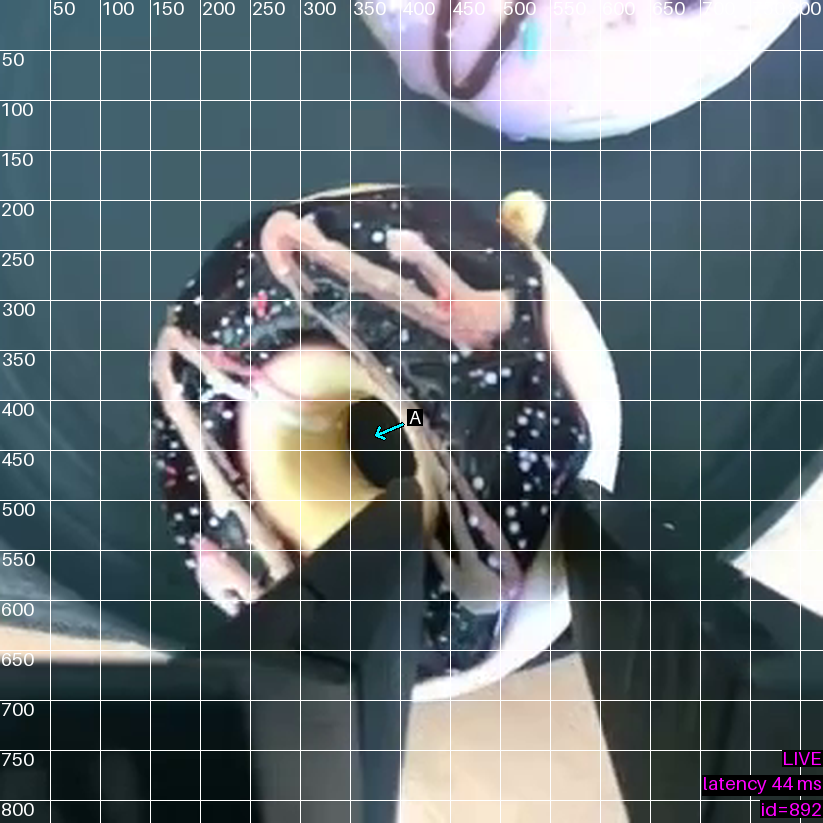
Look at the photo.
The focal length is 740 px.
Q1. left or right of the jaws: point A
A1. Left.

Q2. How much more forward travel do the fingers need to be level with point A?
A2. 1.6 cm.

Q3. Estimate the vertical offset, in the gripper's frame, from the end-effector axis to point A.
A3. 1.0 cm up.

